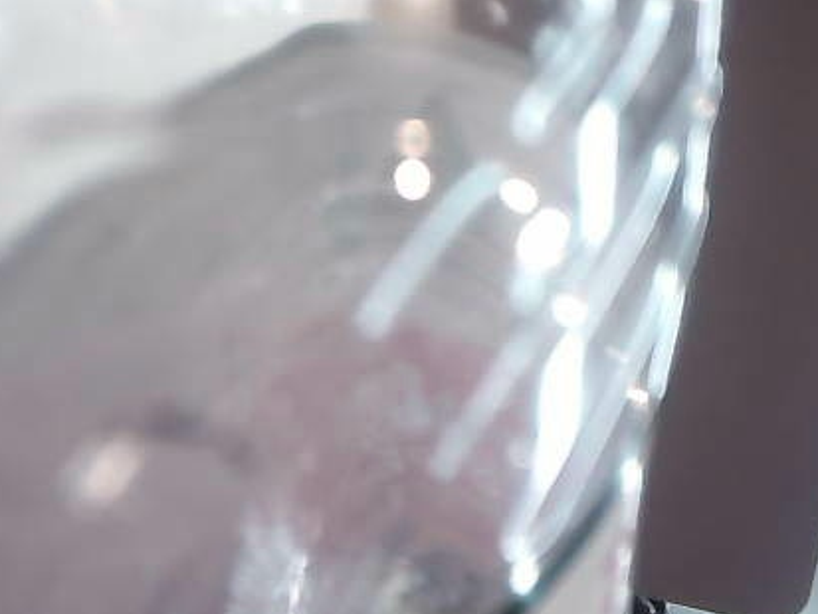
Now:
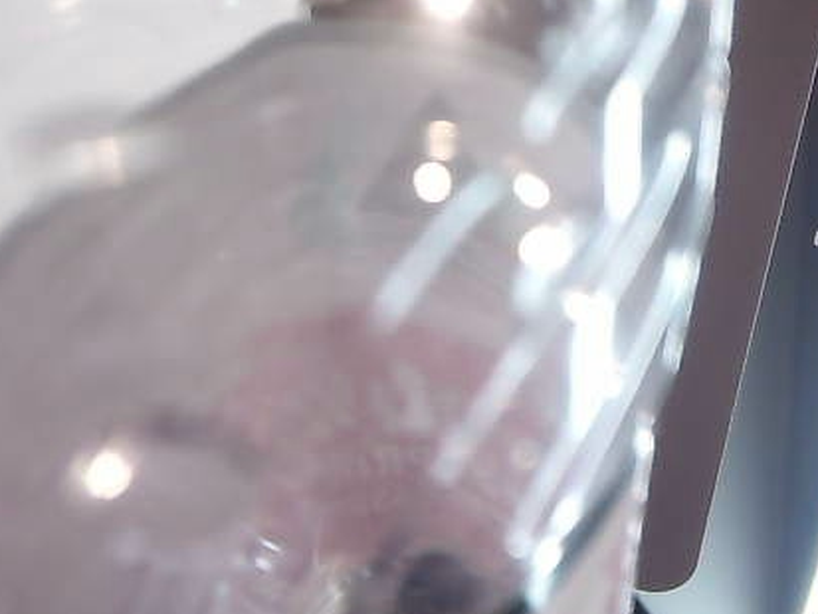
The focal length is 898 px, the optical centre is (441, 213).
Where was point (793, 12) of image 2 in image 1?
out of view
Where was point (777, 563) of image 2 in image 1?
out of view
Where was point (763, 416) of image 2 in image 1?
out of view
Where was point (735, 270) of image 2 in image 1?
out of view
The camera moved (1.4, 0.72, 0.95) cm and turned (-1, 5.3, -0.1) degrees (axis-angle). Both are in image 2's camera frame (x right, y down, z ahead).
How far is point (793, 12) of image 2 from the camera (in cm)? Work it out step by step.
Same point in image 1: out of view, so can't triangulate
Depth by eye ≈ 50.0 cm
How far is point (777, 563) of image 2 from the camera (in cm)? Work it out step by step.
Same point in image 1: out of view, so can't triangulate
Depth by eye ≈ 322.5 cm
